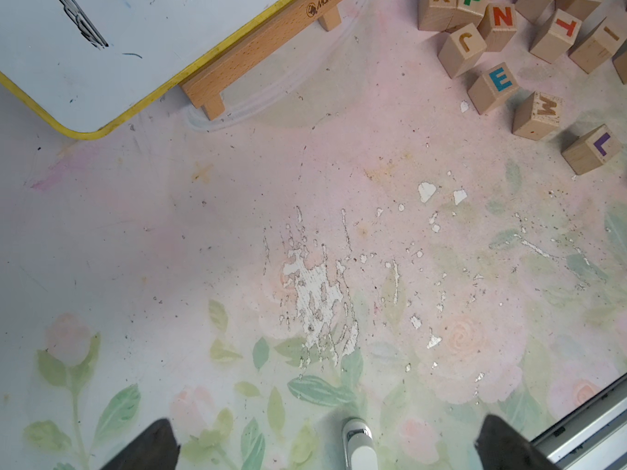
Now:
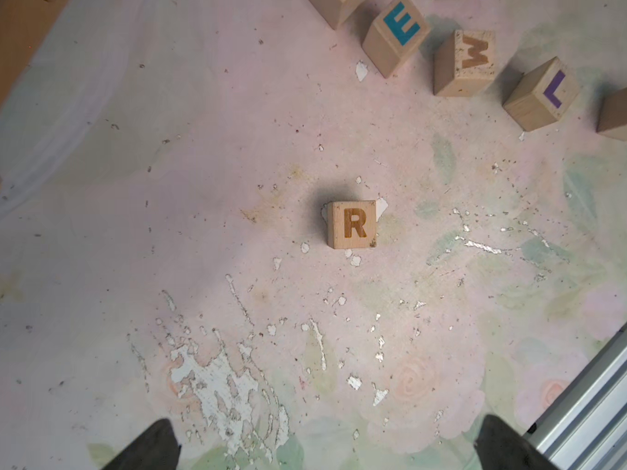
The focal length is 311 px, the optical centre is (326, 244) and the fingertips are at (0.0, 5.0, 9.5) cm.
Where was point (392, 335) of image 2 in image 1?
[453, 294]
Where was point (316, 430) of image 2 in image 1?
[377, 351]
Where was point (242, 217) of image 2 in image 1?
[363, 174]
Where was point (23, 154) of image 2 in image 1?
[242, 98]
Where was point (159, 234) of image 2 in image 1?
[306, 168]
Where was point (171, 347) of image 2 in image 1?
[289, 247]
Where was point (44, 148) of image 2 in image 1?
[256, 98]
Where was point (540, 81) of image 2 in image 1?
[592, 136]
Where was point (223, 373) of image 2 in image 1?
[320, 279]
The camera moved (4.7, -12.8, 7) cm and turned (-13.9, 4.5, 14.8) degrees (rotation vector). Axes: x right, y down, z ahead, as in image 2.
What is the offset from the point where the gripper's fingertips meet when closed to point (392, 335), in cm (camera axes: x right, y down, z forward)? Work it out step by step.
Match in image 1: (453, 294)
Lens distortion: small
Corrected for the turn = (453, 294) rotated by (13.9, -4.5, -14.8) degrees = (424, 188)
Disparity in y = 188 - 335 = -147 px
Pixels from centre = 188 - 244 = -56 px
Depth = (focal length × move down - pixels from centre × move ahead) / disparity = (311 × (-12.8) - (-56) × 7) / (-147) = (-3980.8 - (-392)) / (-147) = -3588.8 / (-147) = 24.4 cm
Right of the camera ≈ 5.2 cm
Down from the camera ≈ 6.7 cm
Offset = (right, down, depth) - fingertips = (5.2, 6.7, 24.4) - (0.0, 5.0, 9.5) = (5.2, 1.7, 14.9) cm
Between the fingers? no
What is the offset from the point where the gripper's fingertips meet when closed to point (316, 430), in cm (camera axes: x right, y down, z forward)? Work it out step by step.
Match in image 1: (377, 351)
Lens distortion: small
Corrected for the turn = (377, 351) rotated by (13.9, -4.5, -14.8) degrees = (365, 259)
Disparity in y = 259 - 430 = -171 px
Pixels from centre = 259 - 244 = 15 px
Depth = (focal length × move down - pixels from centre × move ahead) / disparity = (311 × (-12.8) - 15 × 7) / (-171) = (-3980.8 - 105) / (-171) = -4085.8 / (-171) = 23.9 cm
Right of the camera ≈ -0.7 cm
Down from the camera ≈ 13.3 cm
Offset = (right, down, depth) - fingertips = (-0.7, 13.3, 23.9) - (0.0, 5.0, 9.5) = (-0.7, 8.3, 14.4) cm
Between the fingers? no
